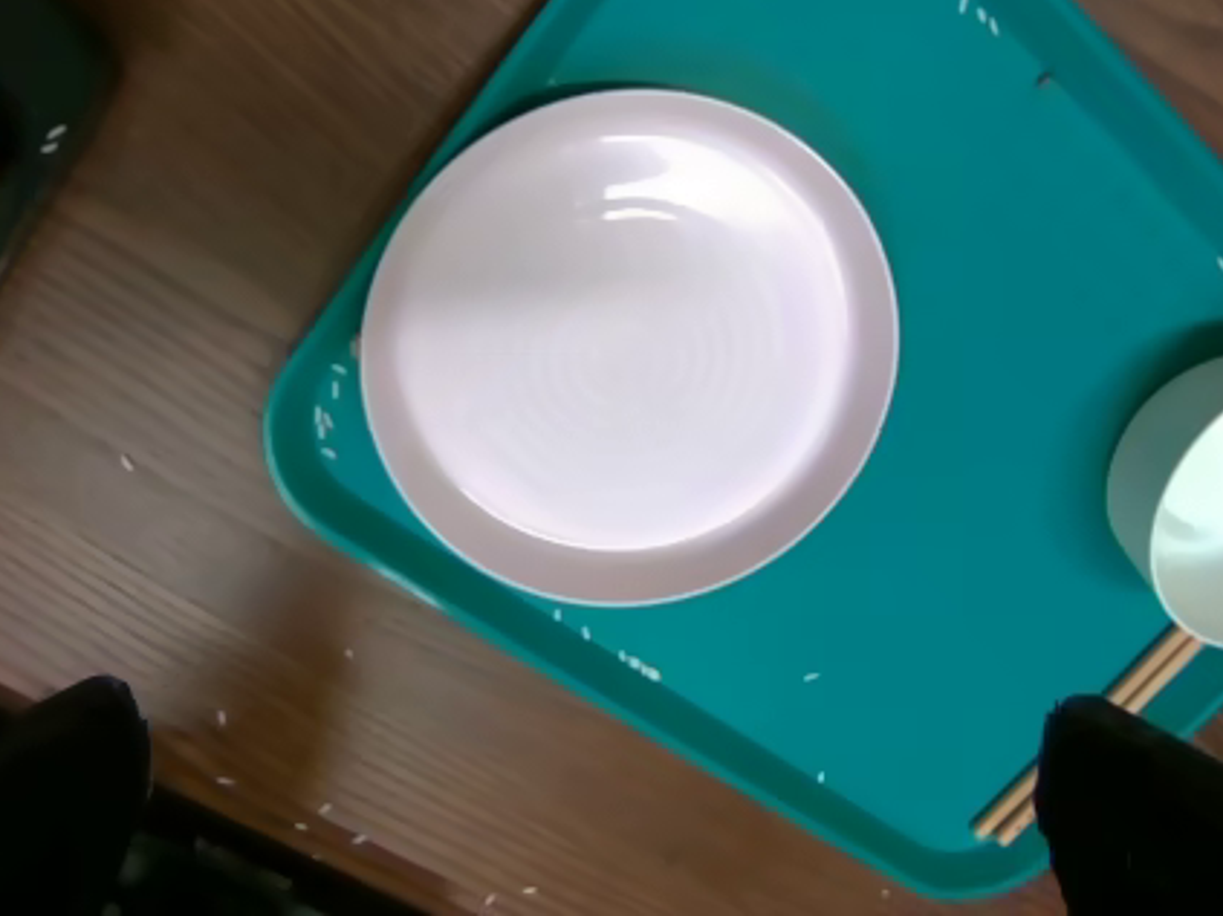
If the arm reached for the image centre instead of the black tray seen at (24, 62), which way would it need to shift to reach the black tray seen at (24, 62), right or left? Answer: Left
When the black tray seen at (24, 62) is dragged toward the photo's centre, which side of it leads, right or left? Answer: Right
